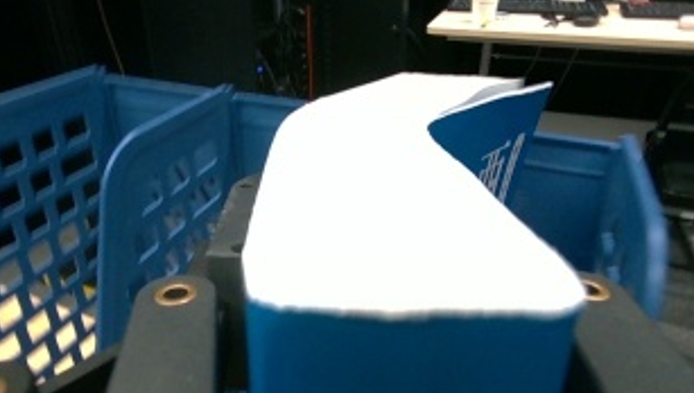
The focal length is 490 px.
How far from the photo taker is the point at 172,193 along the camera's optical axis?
203 millimetres

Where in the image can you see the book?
(405,242)

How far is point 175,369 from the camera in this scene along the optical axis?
0.062 m

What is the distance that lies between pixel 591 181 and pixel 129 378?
180mm

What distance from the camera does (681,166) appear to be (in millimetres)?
1232

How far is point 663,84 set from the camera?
1690mm

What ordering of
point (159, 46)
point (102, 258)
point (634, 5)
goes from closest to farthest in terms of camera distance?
point (102, 258)
point (159, 46)
point (634, 5)

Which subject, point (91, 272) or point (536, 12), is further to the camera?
point (536, 12)

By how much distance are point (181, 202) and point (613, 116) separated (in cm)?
189.3

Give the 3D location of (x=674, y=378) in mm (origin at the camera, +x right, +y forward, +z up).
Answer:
(40, 64, -22)

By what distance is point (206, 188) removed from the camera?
0.227m

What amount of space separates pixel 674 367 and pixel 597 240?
13.2cm

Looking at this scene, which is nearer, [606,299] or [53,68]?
[606,299]

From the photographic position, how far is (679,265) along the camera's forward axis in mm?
1585

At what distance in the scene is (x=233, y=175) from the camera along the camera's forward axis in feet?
0.803

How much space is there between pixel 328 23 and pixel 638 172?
5.981 feet

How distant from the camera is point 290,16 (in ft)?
6.286

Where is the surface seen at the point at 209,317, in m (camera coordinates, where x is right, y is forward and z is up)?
(-0.021, 0.072, -0.018)
